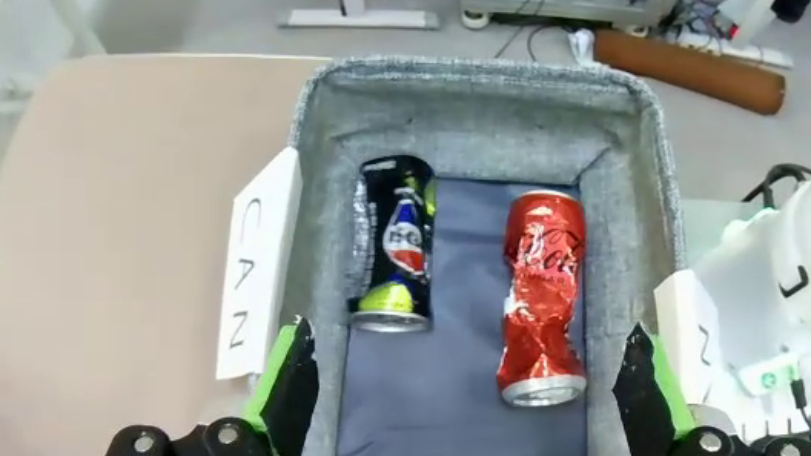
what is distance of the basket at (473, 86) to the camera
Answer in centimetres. 35.6 centimetres
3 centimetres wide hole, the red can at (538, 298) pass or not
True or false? False
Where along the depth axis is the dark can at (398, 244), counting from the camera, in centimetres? 34.9 centimetres
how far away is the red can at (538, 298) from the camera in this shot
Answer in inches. 13.0 inches
